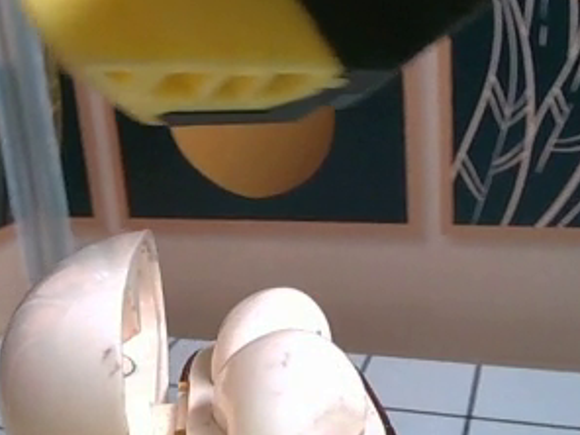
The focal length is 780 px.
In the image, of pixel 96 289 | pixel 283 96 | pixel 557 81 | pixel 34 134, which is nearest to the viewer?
pixel 96 289

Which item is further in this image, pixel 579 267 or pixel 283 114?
pixel 579 267

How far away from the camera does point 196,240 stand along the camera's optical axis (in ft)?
2.731

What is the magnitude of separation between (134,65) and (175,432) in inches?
2.88

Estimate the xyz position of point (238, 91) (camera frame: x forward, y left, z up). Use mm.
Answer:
(155, 10, 25)

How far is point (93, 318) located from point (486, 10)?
668 millimetres

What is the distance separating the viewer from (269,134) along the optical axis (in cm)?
77.5

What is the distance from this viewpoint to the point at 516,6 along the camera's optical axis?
2.206 feet

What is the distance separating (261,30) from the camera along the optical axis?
0.150 m

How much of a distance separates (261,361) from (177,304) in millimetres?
803

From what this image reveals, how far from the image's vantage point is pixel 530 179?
70.9 cm

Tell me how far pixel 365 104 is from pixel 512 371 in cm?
27.7

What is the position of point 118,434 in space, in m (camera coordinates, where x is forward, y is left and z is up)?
(0.067, 0.015, -0.019)

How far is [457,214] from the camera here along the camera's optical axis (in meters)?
0.738

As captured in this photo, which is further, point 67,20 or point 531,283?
point 531,283

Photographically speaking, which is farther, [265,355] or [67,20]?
[67,20]

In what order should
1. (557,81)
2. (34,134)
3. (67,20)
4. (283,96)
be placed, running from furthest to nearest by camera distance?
(34,134), (557,81), (283,96), (67,20)

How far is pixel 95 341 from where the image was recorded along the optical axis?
6.7 cm

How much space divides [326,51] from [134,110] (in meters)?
0.041

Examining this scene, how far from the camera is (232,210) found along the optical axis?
81.1cm

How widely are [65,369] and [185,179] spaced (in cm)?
75.9

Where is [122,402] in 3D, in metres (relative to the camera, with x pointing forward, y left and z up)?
(0.066, 0.015, -0.016)

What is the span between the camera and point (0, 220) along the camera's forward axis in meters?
0.832
